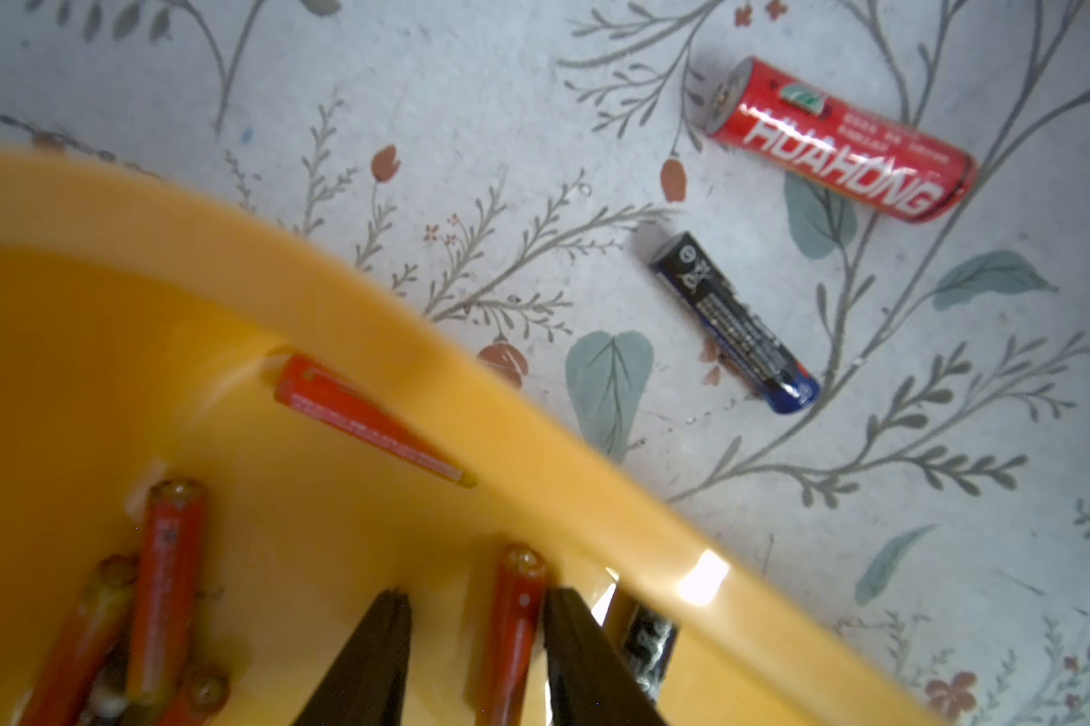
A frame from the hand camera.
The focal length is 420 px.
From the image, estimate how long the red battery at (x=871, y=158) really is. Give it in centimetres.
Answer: Probably 5.3 centimetres.
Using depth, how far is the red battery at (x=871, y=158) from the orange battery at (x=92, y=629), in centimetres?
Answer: approx 18.2 centimetres
